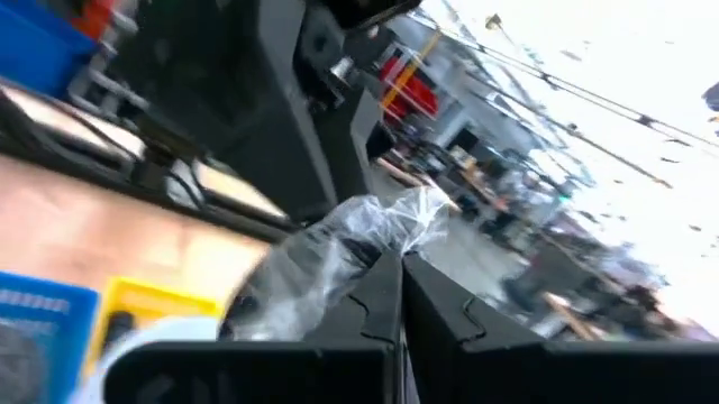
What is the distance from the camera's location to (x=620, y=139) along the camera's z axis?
408.3cm

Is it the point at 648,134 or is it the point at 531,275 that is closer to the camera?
the point at 531,275

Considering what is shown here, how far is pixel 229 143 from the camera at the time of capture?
0.355 feet

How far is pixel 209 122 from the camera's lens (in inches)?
4.33

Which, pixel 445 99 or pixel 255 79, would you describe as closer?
pixel 255 79

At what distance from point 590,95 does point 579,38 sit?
658 mm

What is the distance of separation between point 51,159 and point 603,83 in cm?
486.9

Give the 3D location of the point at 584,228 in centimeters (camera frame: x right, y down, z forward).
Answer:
(263.3, 28.4, 426.4)

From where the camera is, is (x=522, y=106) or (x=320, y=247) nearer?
(x=320, y=247)

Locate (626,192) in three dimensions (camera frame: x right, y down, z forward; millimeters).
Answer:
(3004, -134, 4093)

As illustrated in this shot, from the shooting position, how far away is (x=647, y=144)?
3.900 meters

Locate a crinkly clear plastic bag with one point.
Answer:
[336,253]

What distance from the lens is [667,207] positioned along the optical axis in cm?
382.4

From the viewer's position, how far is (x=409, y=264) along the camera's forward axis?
0.308 feet

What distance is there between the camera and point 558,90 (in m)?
4.360

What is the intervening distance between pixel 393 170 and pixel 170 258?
86.25 inches

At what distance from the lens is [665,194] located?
12.584 feet

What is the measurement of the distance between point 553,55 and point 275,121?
5.023m
